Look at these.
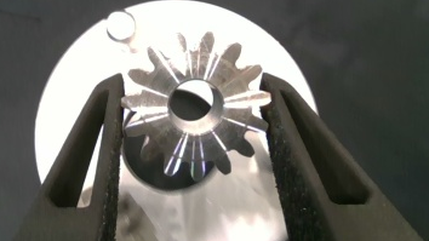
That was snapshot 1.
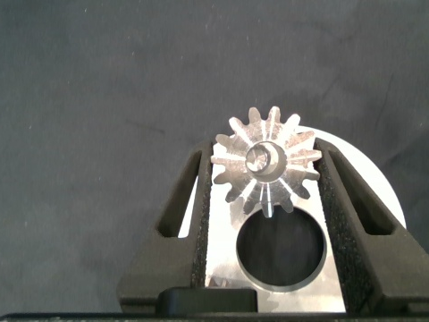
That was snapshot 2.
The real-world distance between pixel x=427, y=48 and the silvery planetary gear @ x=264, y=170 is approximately 128 mm.
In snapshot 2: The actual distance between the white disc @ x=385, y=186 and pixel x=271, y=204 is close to 77 mm.
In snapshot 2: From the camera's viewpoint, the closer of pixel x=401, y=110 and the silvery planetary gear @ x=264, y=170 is the silvery planetary gear @ x=264, y=170.
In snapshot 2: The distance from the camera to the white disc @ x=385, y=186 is 144 mm.
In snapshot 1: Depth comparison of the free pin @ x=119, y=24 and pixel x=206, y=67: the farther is the free pin @ x=119, y=24.
